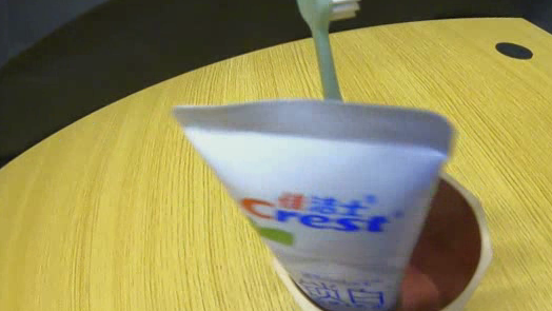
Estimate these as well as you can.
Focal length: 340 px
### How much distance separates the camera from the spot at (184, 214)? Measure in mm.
roughly 323 mm

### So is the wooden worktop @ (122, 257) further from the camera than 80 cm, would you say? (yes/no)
no

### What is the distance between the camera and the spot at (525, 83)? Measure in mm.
roughly 329 mm

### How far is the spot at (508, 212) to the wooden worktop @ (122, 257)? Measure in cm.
roughly 38.0 cm

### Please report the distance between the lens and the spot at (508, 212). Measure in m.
roughly 0.228 m

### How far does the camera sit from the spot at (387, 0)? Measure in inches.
roughly 15.7 in

